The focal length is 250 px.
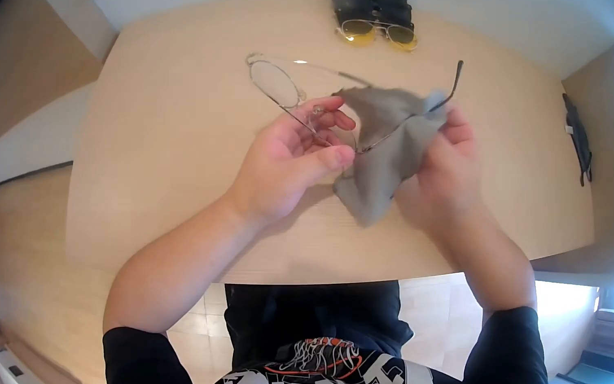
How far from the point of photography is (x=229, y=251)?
0.237 m

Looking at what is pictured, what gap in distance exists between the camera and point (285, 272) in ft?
0.917

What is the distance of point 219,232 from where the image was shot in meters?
0.222

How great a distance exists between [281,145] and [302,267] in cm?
14.4

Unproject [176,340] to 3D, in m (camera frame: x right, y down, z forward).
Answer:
(-0.577, 0.622, 0.833)

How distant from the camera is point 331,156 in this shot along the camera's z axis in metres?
0.208

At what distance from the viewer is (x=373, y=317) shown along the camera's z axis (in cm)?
47.3

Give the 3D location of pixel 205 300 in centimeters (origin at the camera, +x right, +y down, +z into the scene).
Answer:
(-45.7, 47.1, 97.4)

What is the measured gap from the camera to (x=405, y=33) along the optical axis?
1.324 feet

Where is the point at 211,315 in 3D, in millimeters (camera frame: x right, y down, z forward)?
(-443, 549, 976)

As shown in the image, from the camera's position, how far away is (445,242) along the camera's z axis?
264 mm

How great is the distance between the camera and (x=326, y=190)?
29.7 centimetres

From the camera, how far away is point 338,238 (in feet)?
0.944

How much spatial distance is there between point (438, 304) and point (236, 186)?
1189 mm
